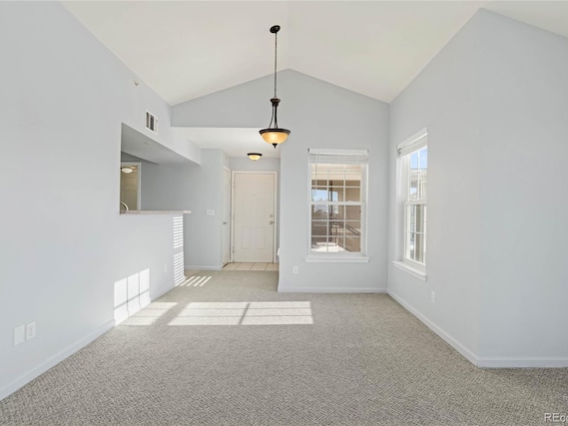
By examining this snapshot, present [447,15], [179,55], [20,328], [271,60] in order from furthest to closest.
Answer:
[271,60] → [179,55] → [447,15] → [20,328]

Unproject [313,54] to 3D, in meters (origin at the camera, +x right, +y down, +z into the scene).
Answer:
(0.36, -1.88, 4.35)

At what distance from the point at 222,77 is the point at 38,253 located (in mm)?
3010

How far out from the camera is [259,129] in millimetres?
5057

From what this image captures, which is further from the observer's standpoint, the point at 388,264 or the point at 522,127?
the point at 388,264

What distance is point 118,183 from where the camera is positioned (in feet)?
11.9

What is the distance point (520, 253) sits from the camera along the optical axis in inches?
106

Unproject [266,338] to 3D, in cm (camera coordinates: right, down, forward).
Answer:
(-16, 113, 330)

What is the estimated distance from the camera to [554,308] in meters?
2.71

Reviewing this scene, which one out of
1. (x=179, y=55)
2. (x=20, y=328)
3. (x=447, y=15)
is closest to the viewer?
(x=20, y=328)

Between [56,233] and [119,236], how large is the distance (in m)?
0.98

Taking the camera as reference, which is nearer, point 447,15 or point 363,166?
point 447,15

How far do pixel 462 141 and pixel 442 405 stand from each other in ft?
6.53

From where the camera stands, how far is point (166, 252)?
5.07 m

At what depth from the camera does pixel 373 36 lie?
3.56 metres

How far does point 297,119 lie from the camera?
5076 mm

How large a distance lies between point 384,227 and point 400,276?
82 cm

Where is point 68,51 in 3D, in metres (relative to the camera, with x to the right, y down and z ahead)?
(-1.64, -1.23, 2.81)

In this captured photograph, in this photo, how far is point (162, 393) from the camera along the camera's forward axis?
2299mm

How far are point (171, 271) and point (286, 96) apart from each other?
2976 millimetres

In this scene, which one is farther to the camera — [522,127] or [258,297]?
[258,297]

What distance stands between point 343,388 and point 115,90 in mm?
3261

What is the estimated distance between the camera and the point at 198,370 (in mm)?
2633
